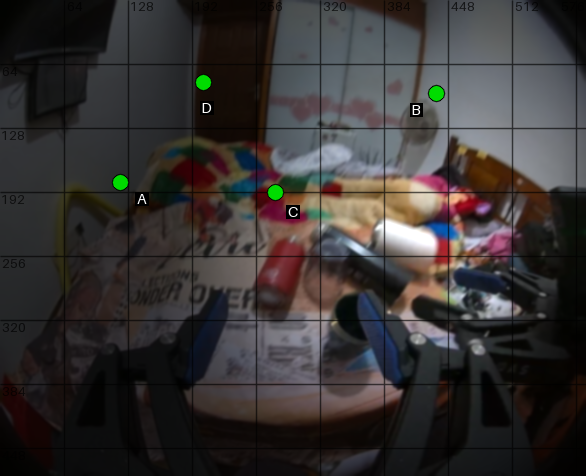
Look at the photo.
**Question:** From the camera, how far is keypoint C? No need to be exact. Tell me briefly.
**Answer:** Estimated at 0.8 m.

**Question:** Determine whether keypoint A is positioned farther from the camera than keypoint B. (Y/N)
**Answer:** N

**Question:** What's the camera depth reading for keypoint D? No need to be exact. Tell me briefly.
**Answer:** That's 2.2 m.

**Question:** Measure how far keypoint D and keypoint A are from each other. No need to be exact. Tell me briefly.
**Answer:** Roughly 1.8 m.

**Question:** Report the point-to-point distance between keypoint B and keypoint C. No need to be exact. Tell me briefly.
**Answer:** Around 2.0 m.

